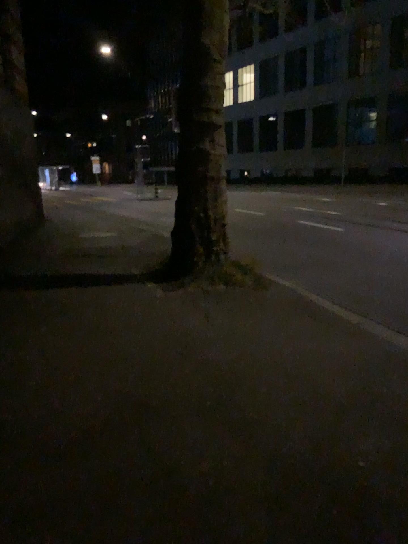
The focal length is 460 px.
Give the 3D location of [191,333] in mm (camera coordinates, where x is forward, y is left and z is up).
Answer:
(4402, 115, -654)

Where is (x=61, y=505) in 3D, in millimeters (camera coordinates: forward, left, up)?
(2096, 652, -1104)

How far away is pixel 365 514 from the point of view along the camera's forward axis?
2070 mm

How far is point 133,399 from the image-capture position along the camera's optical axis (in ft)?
10.2

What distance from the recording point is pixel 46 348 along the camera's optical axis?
399cm

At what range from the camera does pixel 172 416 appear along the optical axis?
290 cm

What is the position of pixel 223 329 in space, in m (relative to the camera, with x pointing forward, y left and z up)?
(4.53, -0.20, -0.63)

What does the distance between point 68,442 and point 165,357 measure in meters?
1.34

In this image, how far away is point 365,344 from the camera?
4.24 m

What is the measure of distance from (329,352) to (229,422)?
1.52 m

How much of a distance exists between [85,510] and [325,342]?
9.14 ft

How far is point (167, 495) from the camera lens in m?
2.17

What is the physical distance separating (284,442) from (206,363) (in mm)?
1205

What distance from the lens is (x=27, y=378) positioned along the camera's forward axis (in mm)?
3416

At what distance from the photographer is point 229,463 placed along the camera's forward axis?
242 cm

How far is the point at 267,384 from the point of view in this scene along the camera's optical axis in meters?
3.37

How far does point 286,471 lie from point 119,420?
3.54 ft
